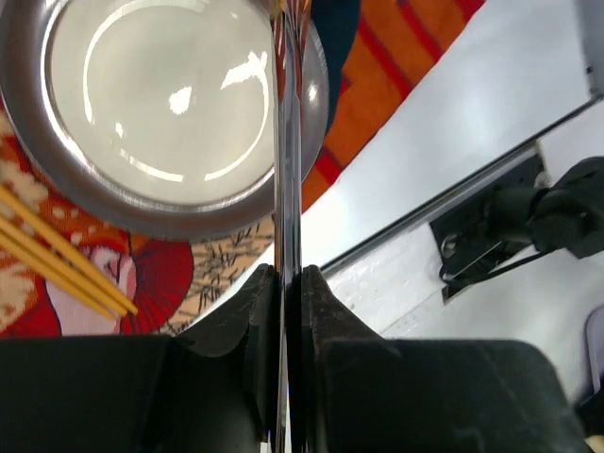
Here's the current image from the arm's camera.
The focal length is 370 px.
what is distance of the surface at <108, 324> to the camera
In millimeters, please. 281mm
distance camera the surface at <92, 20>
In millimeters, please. 245mm
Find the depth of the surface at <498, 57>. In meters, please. 0.431m
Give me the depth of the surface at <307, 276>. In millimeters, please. 125mm
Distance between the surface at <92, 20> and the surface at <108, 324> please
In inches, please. 8.5in
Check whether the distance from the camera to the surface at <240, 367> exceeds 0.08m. No
